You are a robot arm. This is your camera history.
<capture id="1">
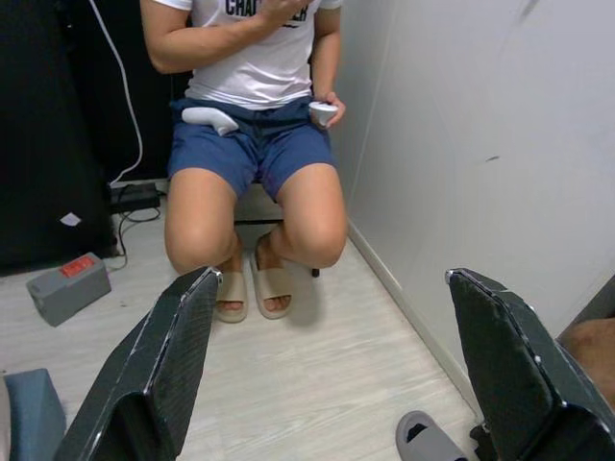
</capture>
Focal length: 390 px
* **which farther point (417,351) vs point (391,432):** Point (417,351).
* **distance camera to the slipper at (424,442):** 868 millimeters.
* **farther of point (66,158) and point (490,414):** Point (66,158).
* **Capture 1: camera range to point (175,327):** 80 millimeters.
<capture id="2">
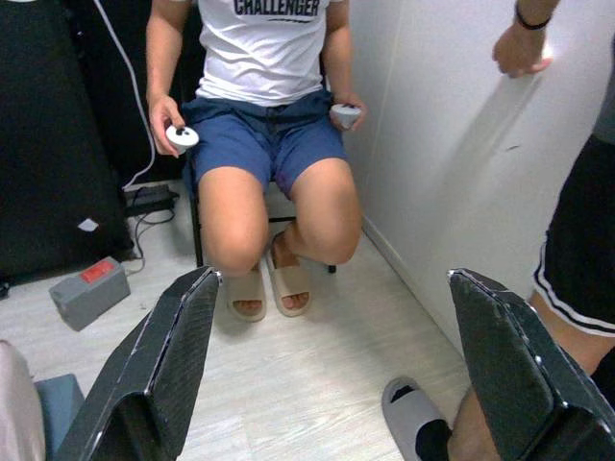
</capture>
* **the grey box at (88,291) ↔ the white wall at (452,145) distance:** 976 millimeters.
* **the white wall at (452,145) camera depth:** 948 millimeters.
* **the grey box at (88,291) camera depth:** 984 millimeters.
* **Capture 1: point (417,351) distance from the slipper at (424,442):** 275 millimeters.
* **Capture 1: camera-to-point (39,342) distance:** 964 millimeters.
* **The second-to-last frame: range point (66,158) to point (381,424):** 991 millimeters.
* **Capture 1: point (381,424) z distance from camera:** 927 millimeters.
